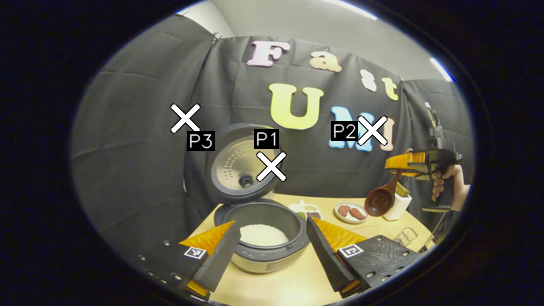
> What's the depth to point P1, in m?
~0.429 m
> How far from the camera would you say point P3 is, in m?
~0.710 m
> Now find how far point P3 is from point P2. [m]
~1.313 m
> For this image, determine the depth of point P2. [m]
~0.799 m
